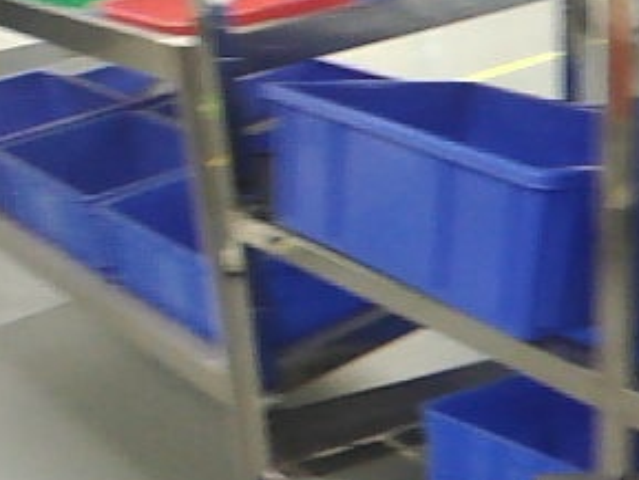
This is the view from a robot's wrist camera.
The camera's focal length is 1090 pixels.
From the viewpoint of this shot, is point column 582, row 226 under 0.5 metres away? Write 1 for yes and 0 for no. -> 0
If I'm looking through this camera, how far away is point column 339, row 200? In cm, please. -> Point column 339, row 200 sits about 123.1 centimetres away.
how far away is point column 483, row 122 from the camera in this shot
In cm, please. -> Its depth is about 147.1 centimetres.
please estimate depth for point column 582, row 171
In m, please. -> I'd say 0.974 metres.
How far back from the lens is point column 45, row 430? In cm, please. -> It's about 228.3 centimetres away.
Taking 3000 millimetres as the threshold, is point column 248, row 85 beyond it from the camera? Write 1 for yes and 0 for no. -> 0
